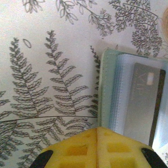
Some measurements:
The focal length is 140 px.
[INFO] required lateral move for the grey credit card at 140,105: right
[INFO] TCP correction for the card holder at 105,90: right by 1 centimeter, then up by 2 centimeters
